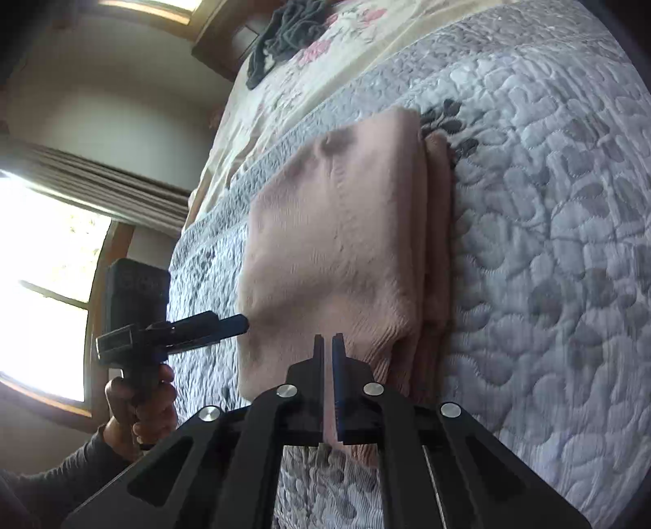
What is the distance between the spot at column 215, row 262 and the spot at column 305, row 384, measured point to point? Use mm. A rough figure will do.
roughly 555 mm
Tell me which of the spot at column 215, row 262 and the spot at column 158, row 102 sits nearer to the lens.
The spot at column 215, row 262 is nearer.
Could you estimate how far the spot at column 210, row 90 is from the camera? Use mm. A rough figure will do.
The depth is 1442 mm.
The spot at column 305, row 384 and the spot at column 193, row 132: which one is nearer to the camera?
Looks like the spot at column 305, row 384.
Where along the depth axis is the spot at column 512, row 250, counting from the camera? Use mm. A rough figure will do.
Approximately 113 mm.
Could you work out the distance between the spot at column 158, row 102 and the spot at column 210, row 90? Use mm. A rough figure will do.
That's roughly 469 mm.
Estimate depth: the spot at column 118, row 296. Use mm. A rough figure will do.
It's about 187 mm away.
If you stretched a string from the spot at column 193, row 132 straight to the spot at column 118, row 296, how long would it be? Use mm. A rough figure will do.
Around 2031 mm.
